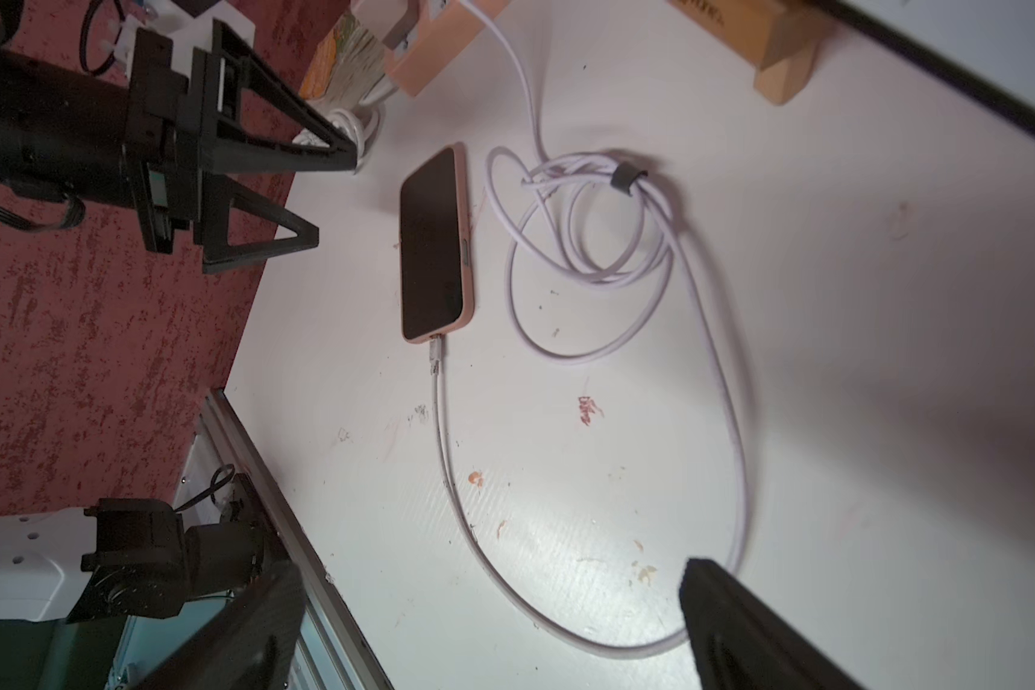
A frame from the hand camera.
If you measured the phone located at column 435, row 199 with a tape, what would you get along its longest side?
Answer: around 15.5 centimetres
Tell me how far into the scene the phone located at column 435, row 199 sits, measured from the camera.
Answer: The camera is 35.0 centimetres from the phone located at column 435, row 199.
